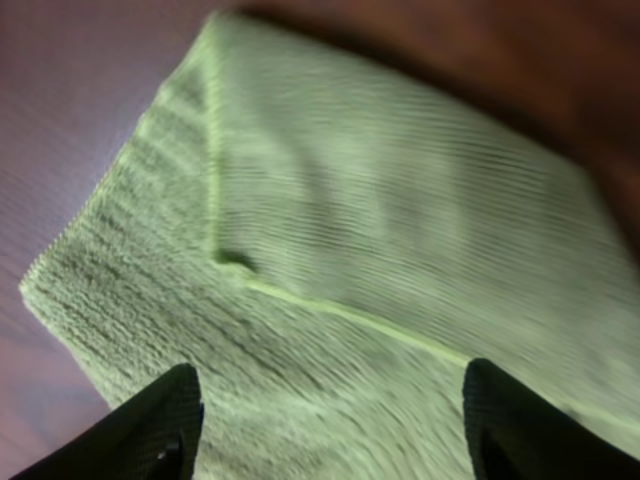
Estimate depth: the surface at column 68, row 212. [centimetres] around 18.2 cm
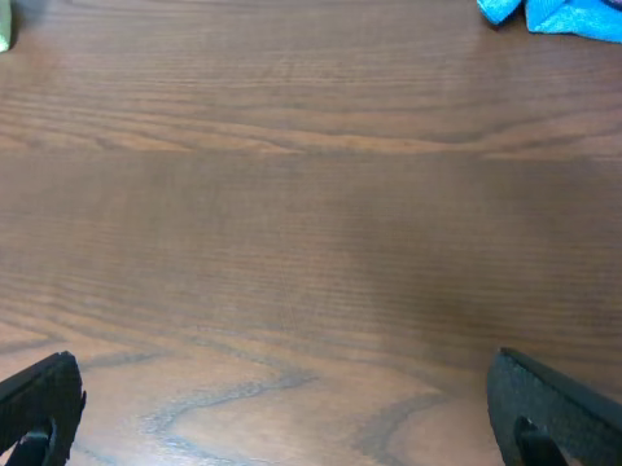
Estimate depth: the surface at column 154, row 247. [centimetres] around 33.3 cm
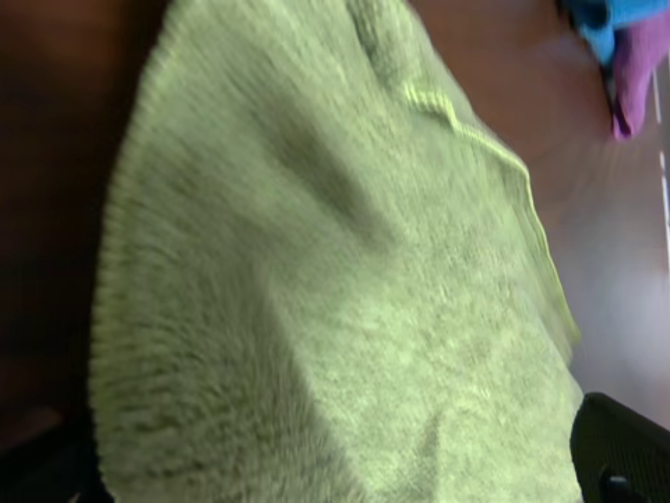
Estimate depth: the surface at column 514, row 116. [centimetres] around 26.1 cm
